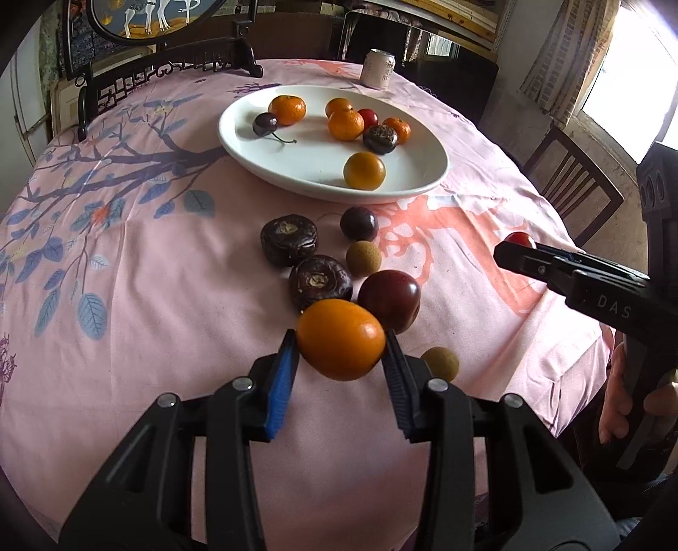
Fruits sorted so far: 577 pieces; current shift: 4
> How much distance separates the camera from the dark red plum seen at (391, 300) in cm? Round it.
Depth: 14 cm.
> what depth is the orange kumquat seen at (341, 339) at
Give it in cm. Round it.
It's 10 cm away.
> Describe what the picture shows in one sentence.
A black gripper holds an orange fruit above a table with a pink printed cloth, where more fruit lies loose and on a white plate, while a second gripper marked DAS holds a small red fruit at the right.
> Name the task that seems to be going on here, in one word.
Sorting
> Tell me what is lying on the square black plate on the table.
The plate is oval and white; it holds various small fruits.
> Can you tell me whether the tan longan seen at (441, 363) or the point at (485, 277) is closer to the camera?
The tan longan seen at (441, 363), I think.
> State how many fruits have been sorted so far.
577 pieces
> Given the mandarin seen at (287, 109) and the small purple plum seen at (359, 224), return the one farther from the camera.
It would be the mandarin.
